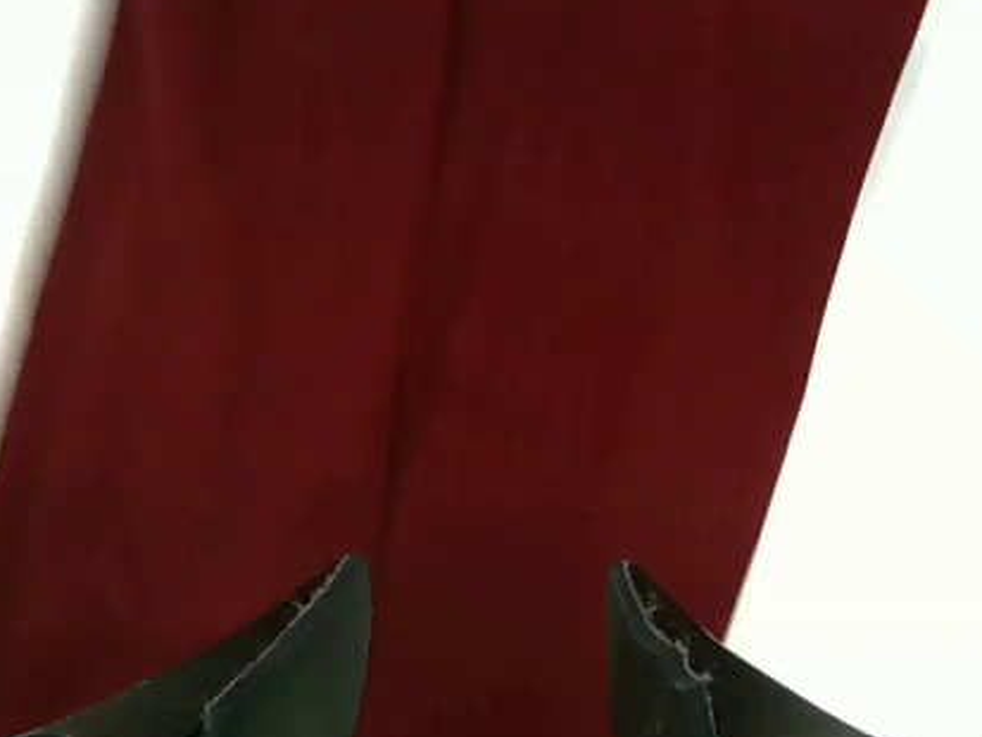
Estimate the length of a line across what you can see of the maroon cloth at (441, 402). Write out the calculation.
Real size ~ 22.1 cm
Opposite edges: (46, 279), (766, 503)
Size in the image = sqrt((766 - 46)**2 + (503 - 279)**2) = 754 px
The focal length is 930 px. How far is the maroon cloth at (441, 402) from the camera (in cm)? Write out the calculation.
Depth = focal length * real size / size in the image = 930 * 22.1 / 754 = 27.3 cm
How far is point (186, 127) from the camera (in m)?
0.268
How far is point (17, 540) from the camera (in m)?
0.281
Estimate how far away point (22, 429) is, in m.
0.279
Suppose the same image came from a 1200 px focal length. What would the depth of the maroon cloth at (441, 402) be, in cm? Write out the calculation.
Depth = focal length * real size / size in the image = 1200 * 22.1 / 754 = 35.2 cm
